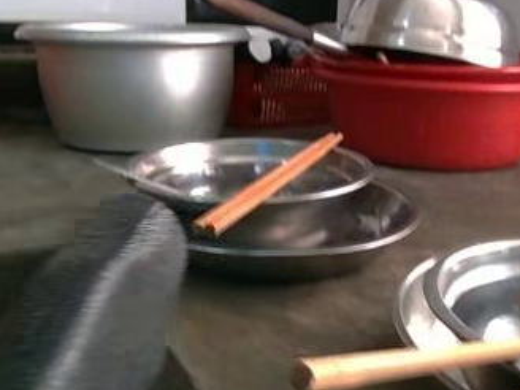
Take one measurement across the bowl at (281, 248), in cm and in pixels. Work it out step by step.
Real size ≈ 13.9 cm
Endpoints: (202, 269), (417, 213)
Size in the image = sqrt((417 - 202)^2 + (269 - 213)^2) = 222 px
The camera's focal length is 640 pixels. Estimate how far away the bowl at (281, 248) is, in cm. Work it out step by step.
Depth = focal length * real size / size in the image = 640 * 13.9 / 222 = 40.1 cm
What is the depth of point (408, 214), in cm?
41.1
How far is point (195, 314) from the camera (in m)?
0.322
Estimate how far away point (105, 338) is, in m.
0.066
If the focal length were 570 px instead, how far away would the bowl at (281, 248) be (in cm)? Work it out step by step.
Depth = focal length * real size / size in the image = 570 * 13.9 / 222 = 35.7 cm
